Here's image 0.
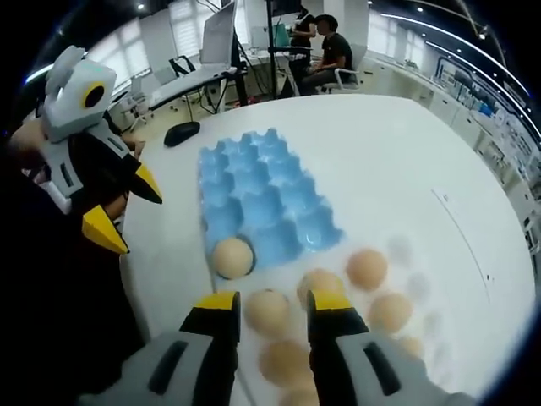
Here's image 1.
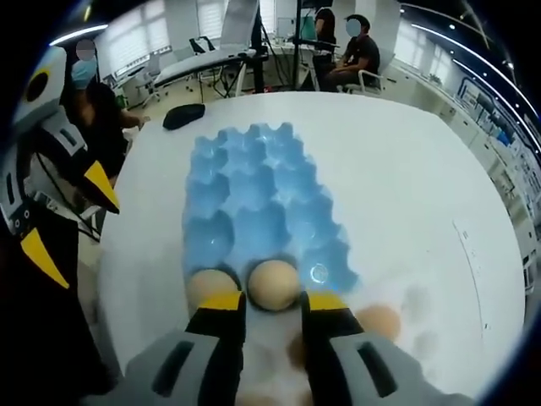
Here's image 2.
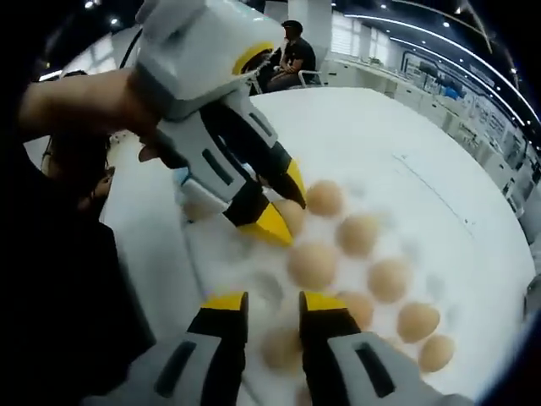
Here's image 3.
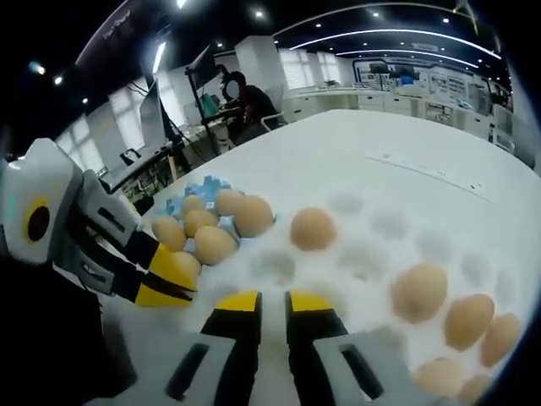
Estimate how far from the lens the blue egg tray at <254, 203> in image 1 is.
~173 mm
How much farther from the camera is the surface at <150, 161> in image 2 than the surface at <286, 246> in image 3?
160 mm
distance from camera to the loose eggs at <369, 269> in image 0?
~141 mm
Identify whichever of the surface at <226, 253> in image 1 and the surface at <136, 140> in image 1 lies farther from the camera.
the surface at <136, 140> in image 1
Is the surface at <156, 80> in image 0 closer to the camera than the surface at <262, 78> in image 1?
nope
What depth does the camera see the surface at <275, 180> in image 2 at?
~162 mm
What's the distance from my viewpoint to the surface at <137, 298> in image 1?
~138 mm
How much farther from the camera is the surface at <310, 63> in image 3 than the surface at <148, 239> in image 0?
3557 mm
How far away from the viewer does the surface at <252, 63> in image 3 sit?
~3172 mm
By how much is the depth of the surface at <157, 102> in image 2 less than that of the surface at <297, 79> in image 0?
1543 mm
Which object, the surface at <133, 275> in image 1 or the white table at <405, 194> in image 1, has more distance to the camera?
the white table at <405, 194> in image 1
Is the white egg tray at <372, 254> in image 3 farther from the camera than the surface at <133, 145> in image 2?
nope
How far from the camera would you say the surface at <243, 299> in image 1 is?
~95 mm
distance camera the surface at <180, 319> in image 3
~116 mm
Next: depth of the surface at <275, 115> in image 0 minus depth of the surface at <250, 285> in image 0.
~256 mm
